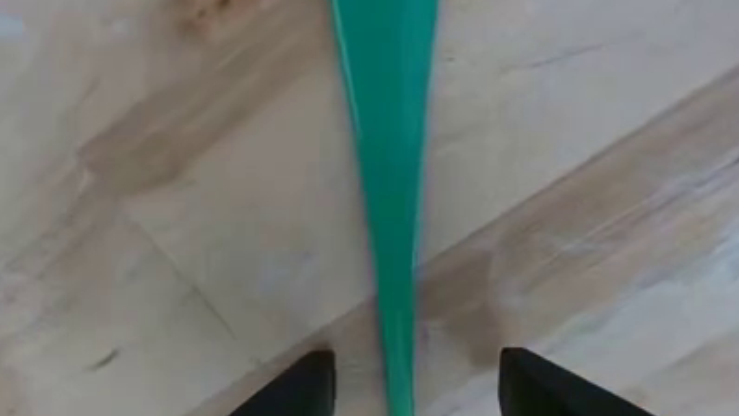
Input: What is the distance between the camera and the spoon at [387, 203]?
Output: 0.102 m
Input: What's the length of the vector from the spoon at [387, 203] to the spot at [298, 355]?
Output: 0.034 m
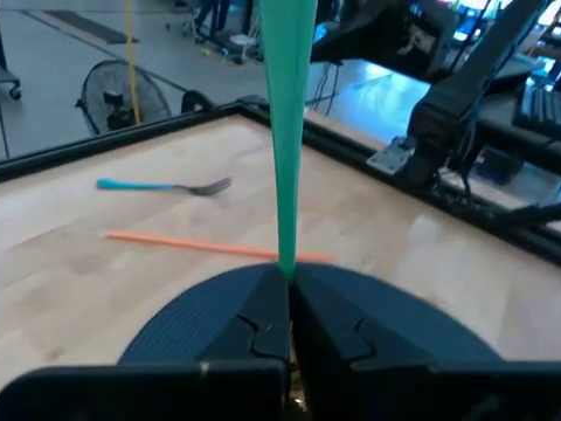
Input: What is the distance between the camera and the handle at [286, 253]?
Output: 0.106 m
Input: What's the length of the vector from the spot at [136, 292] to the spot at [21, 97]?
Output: 2.820 m
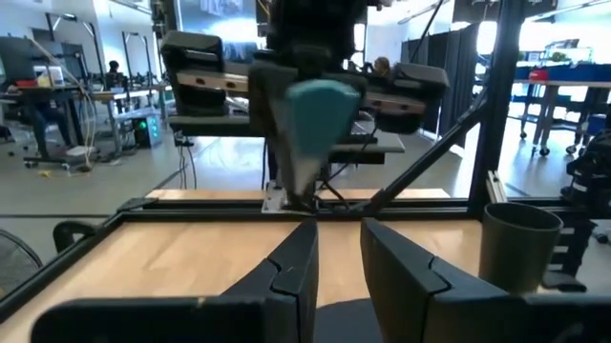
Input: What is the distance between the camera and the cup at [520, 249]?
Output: 0.337 m
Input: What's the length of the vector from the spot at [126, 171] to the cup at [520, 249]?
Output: 4.122 m
